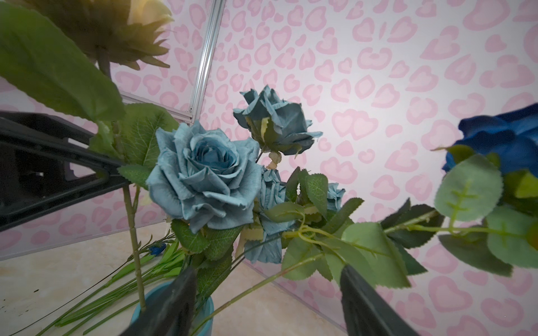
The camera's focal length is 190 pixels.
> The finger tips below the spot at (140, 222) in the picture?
Yes.
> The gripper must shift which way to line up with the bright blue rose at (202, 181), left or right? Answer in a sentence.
The bright blue rose at (202, 181) lies to the gripper's left.
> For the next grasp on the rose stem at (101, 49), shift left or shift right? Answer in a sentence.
With the gripper as reference, the rose stem at (101, 49) sits to the left.
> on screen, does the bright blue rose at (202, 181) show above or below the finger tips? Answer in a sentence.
In the picture, the bright blue rose at (202, 181) is above the finger tips.
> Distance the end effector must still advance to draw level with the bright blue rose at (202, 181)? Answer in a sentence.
The along-axis distance from the fingertips to the bright blue rose at (202, 181) works out to 5.0 centimeters.
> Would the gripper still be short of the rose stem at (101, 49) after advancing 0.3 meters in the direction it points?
no
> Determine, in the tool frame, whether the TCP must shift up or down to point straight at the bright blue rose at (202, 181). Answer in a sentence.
In gripper coordinates, the vertical direction toward the bright blue rose at (202, 181) is up.
